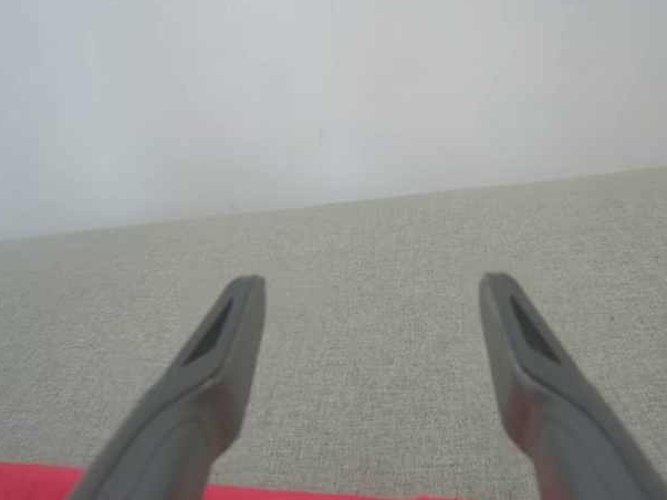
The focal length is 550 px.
Seen from the camera, the spot at (362, 471) lies at a depth of 8.5 in.
Seen from the camera, the spot at (370, 133) lies at a depth of 21.9 in.
Seen from the camera, the spot at (113, 99) lies at a depth of 22.8 in.
Seen from the camera, the spot at (225, 93) lies at a depth of 21.9 in.
Seen from the camera, the spot at (253, 93) lies at a depth of 21.7 in.
Seen from the camera, the spot at (252, 481) lies at a depth of 8.8 in.
The spot at (376, 323) lies at roughly 11.3 in from the camera.
The distance separating the spot at (370, 133) and the spot at (362, 471) is roughly 15.7 in.
